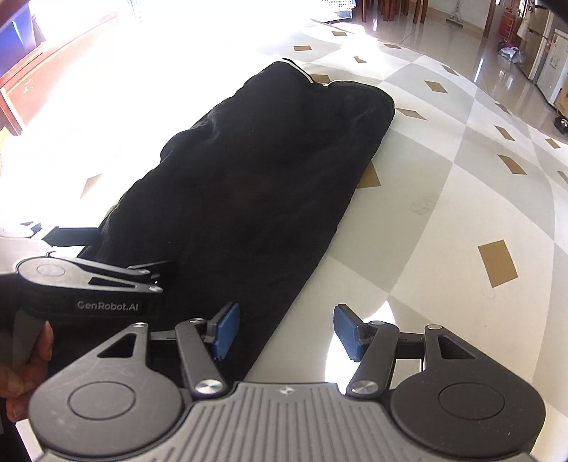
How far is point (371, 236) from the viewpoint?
0.729 feet

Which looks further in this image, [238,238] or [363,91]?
[363,91]

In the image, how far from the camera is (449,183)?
249 mm

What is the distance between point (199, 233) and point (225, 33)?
0.67m

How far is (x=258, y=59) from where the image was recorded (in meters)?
0.49

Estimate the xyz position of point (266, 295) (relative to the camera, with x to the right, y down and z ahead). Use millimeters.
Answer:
(-15, 36, 191)

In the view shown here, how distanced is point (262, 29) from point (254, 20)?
0.07m

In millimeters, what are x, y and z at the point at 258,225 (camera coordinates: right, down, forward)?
(-22, -18, 219)

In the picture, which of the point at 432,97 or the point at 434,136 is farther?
the point at 432,97

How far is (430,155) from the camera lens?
0.27 m

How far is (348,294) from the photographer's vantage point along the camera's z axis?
19.6 centimetres

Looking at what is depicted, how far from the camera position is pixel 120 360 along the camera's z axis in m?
0.06

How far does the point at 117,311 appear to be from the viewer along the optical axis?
10.8 centimetres

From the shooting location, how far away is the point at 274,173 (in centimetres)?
23.7

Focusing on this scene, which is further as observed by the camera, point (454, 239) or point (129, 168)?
point (129, 168)

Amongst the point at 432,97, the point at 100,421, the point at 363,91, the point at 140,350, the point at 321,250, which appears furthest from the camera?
the point at 432,97

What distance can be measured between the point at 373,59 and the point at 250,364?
635mm

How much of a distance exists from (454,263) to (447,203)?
0.07 metres

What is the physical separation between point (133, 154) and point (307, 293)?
1.140 ft

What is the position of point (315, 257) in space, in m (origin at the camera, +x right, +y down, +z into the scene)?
(0.023, 0.008, 0.205)

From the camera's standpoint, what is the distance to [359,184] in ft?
0.83

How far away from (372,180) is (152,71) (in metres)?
0.55

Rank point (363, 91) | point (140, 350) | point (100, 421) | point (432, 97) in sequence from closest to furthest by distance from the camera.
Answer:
point (100, 421), point (140, 350), point (363, 91), point (432, 97)
